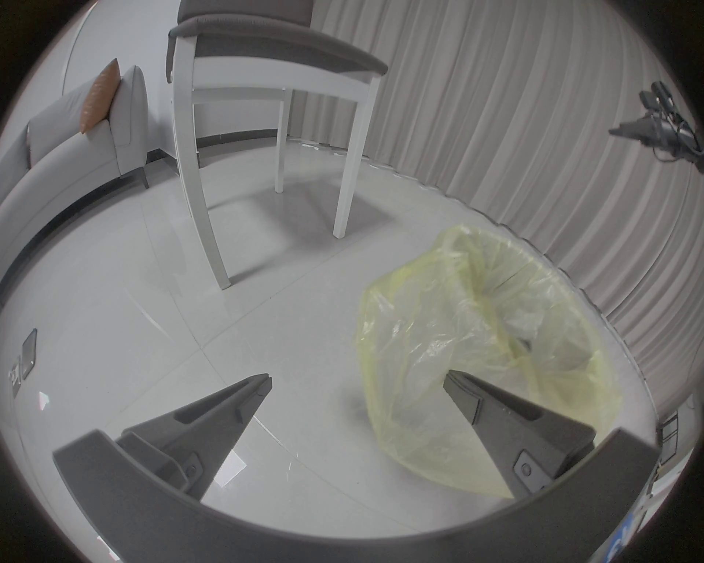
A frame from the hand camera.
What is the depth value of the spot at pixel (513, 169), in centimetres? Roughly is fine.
84 centimetres.
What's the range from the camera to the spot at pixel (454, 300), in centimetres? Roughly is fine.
11 centimetres.
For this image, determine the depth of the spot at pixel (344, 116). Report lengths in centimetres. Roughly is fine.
126 centimetres.
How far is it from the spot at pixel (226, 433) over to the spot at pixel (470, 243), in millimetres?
246 millimetres.
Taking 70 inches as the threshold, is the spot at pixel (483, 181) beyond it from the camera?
No.
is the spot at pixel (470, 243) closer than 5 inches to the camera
No.
